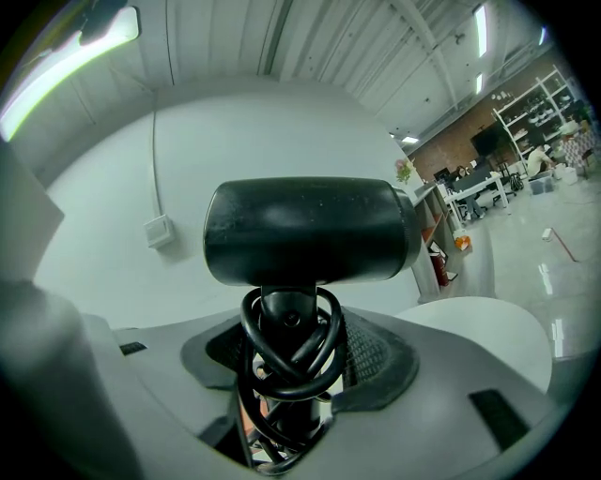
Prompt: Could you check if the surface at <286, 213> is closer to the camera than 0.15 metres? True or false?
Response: True.

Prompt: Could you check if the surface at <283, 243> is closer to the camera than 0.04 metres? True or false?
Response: False.

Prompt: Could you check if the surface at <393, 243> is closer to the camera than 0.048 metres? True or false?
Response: False.

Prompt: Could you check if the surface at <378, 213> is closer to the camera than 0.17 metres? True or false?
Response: True.

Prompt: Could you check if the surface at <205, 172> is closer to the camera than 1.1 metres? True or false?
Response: True.

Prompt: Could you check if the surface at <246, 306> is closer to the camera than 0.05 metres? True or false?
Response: False.

